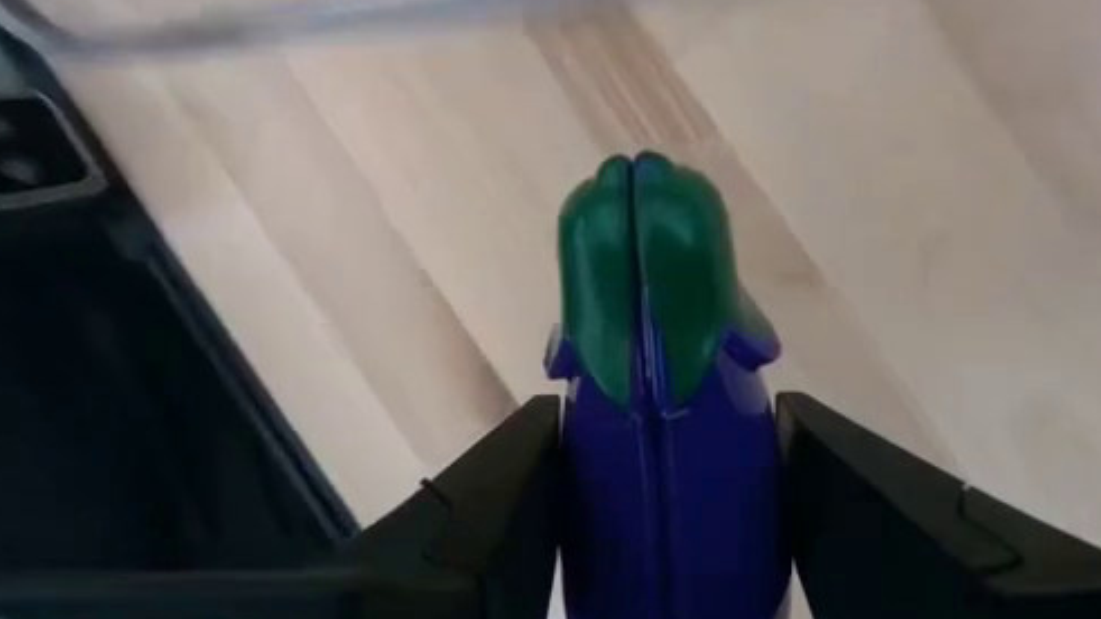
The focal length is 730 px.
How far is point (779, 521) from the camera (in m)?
0.089
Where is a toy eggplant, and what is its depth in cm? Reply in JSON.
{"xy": [662, 342], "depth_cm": 8.2}
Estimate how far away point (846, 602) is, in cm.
8.0
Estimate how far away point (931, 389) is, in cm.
16.0
